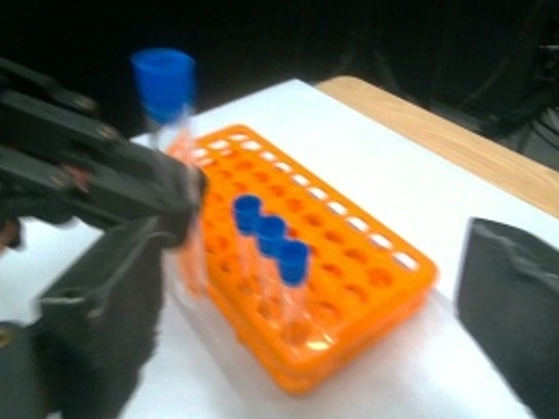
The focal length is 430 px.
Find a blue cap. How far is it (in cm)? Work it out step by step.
Position in the image: (164, 66)
Opposite edges: (160, 48), (175, 121)
Apparent size = √((175 − 160)² + (121 − 48)²) = 75 px
True size ≈ 2.4 cm
Depth = focal length × true size / apparent size = 430 × 2.4 / 75 = 13.8 cm
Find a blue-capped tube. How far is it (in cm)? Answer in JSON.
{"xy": [245, 203], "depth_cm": 23.0}
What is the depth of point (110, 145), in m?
0.173
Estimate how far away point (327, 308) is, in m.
0.264
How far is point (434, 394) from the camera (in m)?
0.266
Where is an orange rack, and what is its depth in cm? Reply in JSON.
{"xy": [372, 275], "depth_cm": 28.2}
